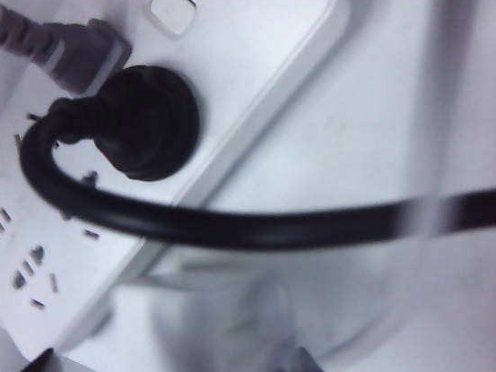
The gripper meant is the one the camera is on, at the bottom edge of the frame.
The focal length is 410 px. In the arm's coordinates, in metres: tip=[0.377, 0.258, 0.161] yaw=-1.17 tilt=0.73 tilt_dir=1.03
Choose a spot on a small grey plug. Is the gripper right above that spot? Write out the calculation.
Small grey plug: at (56, 50)
Spot straight below the gripper: (176, 355)
Offset right in the picture: about -0.054 m
Offset up in the picture: about 0.085 m
Picture right, in the arm's axes = (cos(yaw), sin(yaw)) = (cos(-1.17), sin(-1.17)) = (0.390, -0.921)
Picture up, in the arm's axes = (-sin(yaw), cos(yaw)) = (0.921, 0.390)
Move = offset right * picture right + offset up * picture up = -0.054 * (0.390, -0.921) + 0.085 * (0.921, 0.390) = (0.057, 0.083) m
Target = tip + move = (0.377, 0.258) + (0.057, 0.083) = (0.434, 0.341) m
Length of the move = sqrt(0.057^2 + 0.083^2) = 0.101 m
Lined up (within 0.02 m)? 0.101 >= 0.02, so no
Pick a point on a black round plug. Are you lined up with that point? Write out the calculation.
Black round plug: at (142, 123)
Spot straight below the gripper: (176, 355)
Offset right in the picture: about -0.028 m
Offset up in the picture: about 0.061 m
Picture right, in the arm's axes = (cos(yaw), sin(yaw)) = (cos(-1.17), sin(-1.17)) = (0.390, -0.921)
Picture up, in the arm's axes = (-sin(yaw), cos(yaw)) = (0.921, 0.390)
Move = offset right * picture right + offset up * picture up = -0.028 * (0.390, -0.921) + 0.061 * (0.921, 0.390) = (0.045, 0.050) m
Target = tip + move = (0.377, 0.258) + (0.045, 0.050) = (0.422, 0.308) m
Length of the move = sqrt(0.045^2 + 0.050^2) = 0.067 m
Lined up (within 0.02 m)? 0.067 >= 0.02, so no
